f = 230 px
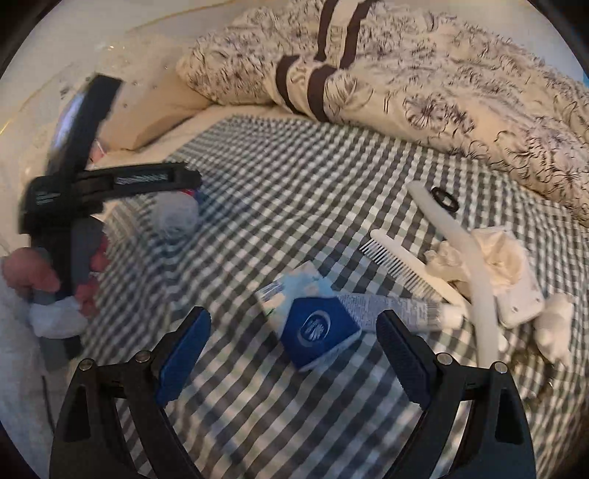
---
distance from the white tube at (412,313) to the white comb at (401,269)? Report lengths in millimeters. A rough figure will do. 48 mm
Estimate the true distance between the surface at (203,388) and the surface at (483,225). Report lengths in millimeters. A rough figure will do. 327 mm
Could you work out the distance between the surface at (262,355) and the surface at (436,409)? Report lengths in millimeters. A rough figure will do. 142 mm
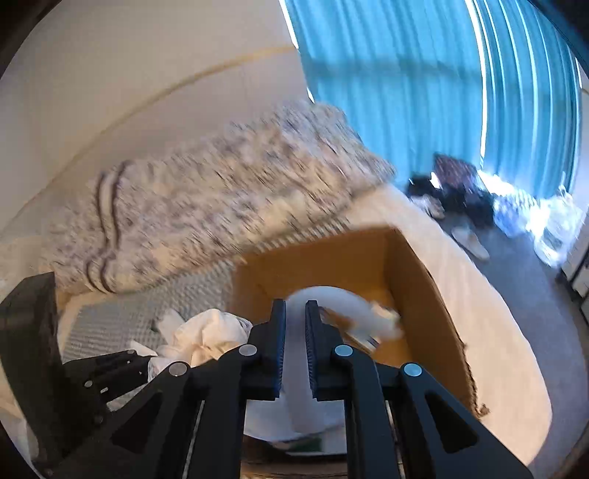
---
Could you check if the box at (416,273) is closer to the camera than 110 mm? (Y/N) N
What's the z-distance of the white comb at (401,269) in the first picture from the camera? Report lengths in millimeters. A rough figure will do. 186 mm
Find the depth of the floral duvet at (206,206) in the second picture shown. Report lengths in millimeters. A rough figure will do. 624 mm
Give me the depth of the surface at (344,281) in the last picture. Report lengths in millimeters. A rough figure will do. 353 mm
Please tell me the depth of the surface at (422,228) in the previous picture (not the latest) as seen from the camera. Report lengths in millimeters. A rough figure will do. 210 mm
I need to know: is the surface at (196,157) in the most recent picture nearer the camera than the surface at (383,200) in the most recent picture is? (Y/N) N
